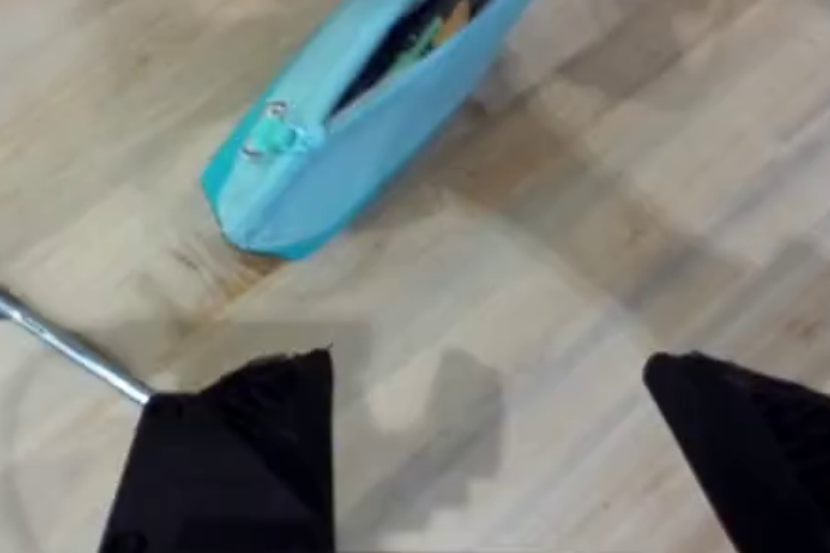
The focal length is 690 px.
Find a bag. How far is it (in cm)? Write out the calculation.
Position in the image: (381, 76)
Endpoints: (311, 40), (426, 140)
Size in the image = sqrt((426 - 311)^2 + (140 - 40)^2) = 152 px
Actual size: about 8.1 cm
Depth = focal length * actual size / size in the image = 690 * 8.1 / 152 = 36.8 cm
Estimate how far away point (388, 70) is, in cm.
33.9
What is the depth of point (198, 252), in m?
0.396
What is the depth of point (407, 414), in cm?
40.9
